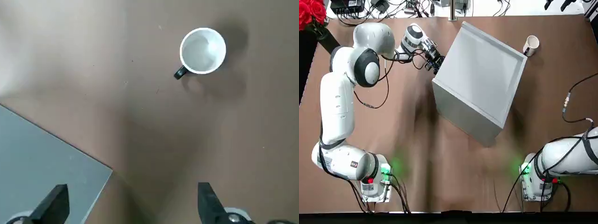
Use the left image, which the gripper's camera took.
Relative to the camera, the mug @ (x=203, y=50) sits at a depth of 535 millimeters.
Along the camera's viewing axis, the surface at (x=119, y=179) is 610 millimeters out.
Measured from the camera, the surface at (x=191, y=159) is 583 millimeters away.
